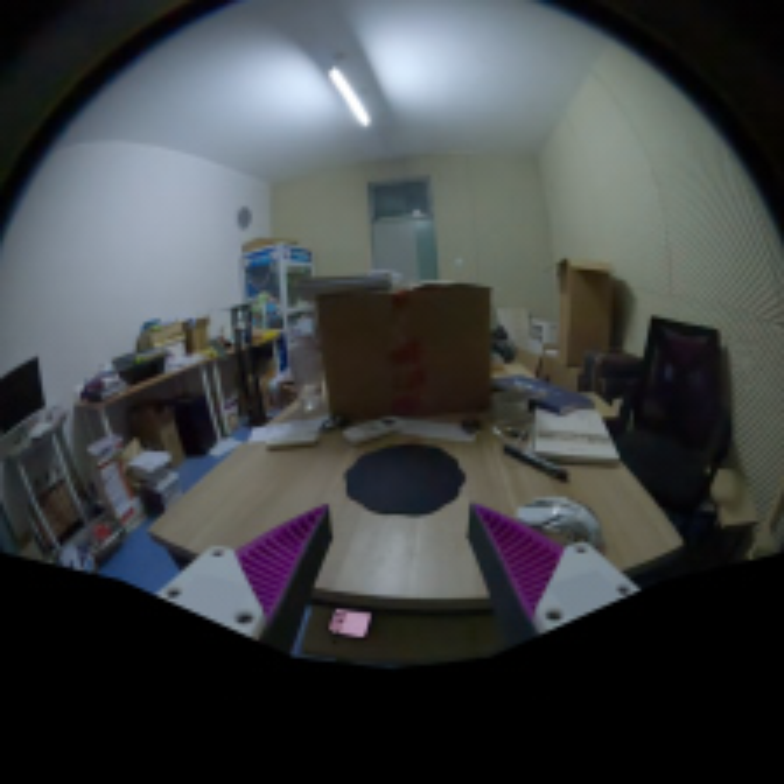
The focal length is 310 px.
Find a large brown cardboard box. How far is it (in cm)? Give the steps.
Position in the image: (421, 348)
Opposite edges: (324, 355), (488, 346)
Span in the image = √((488 - 324)² + (355 - 346)²) = 164 px
Actual span ≈ 39.8 cm
Depth = focal length × actual span / span in the image = 310 × 39.8 / 164 = 75.2 cm
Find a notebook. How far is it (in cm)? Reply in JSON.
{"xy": [579, 435], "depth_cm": 52.9}
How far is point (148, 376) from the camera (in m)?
1.657
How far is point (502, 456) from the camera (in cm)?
52.8
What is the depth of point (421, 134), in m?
2.679
